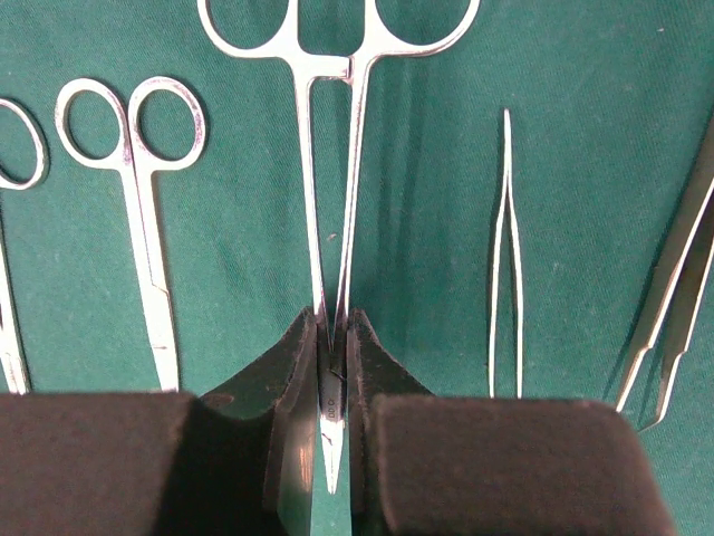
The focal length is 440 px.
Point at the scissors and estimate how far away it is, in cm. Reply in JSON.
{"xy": [380, 44], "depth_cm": 11.8}
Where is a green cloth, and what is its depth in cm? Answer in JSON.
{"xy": [604, 83], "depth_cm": 11.2}
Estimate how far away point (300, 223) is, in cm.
14.0
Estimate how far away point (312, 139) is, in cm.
13.1
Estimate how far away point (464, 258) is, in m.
0.13
